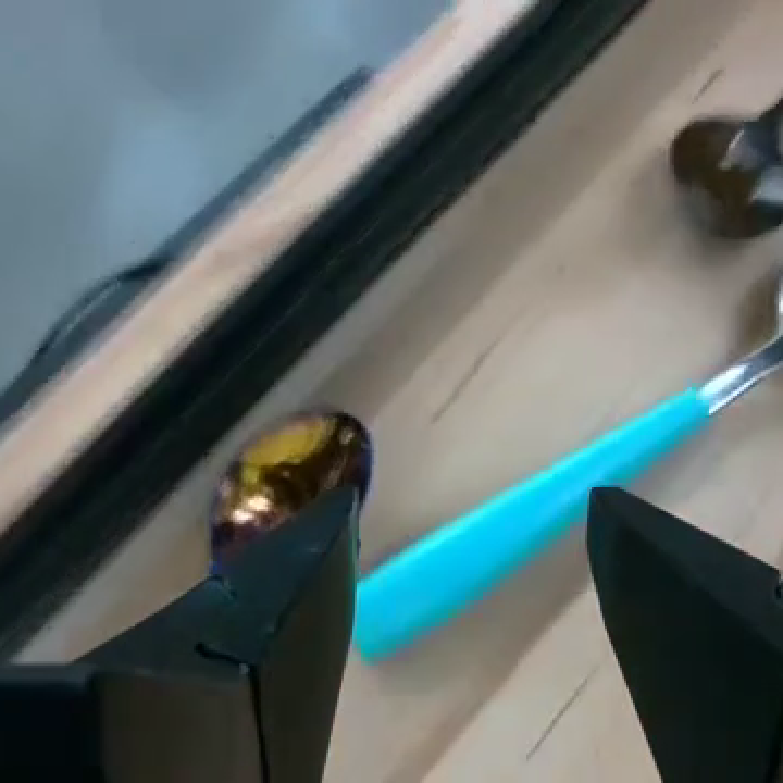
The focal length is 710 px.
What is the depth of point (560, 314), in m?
0.191
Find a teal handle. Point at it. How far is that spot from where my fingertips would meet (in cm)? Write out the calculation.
Where the fingertips would meet: pixel (483, 520), depth ≈ 11.0 cm
Teal handle: pixel (449, 568), depth ≈ 16.4 cm
Forward = object depth − fingertip depth = 16.4 − 11.0 = 5.4 cm
Right of the fingertips ≈ -0.3 cm
Down from the fingertips ≈ 2.1 cm
Distance = √(forward² + right² + down²) = √(5.4² + (-0.3)² + 2.1²) = 5.8 cm
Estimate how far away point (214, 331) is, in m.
0.176
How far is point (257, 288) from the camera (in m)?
0.179
